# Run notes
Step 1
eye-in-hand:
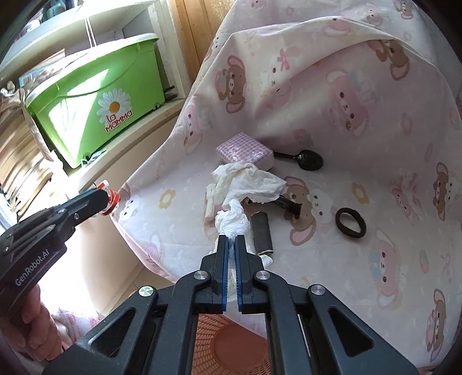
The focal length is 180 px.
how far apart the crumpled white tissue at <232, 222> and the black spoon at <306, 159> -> 15.6 centimeters
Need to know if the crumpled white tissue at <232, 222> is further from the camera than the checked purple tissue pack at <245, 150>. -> no
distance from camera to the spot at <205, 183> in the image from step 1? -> 24.9 centimeters
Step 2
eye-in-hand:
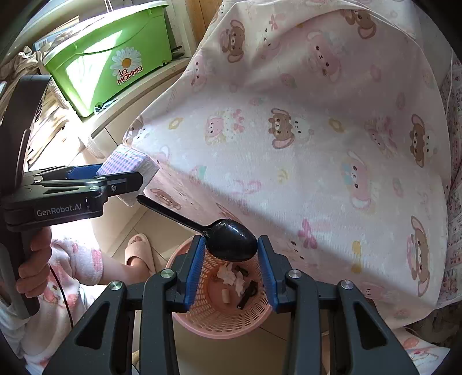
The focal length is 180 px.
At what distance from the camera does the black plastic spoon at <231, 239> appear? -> 12.0 centimeters
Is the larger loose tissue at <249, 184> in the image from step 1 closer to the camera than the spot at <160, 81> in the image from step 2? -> yes
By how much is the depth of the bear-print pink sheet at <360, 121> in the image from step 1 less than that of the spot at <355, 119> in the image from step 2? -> 6.4 centimeters
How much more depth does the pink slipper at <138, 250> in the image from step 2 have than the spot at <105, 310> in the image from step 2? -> 49.9 centimeters
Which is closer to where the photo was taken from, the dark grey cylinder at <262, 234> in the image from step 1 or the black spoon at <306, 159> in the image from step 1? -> the dark grey cylinder
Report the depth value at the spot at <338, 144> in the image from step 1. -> 19.9 centimeters
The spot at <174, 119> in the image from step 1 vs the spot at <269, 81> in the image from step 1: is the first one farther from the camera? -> yes
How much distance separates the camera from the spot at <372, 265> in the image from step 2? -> 12.0 centimeters
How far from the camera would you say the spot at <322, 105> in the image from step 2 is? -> 24.5 centimeters
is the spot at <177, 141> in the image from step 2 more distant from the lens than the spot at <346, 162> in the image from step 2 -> yes
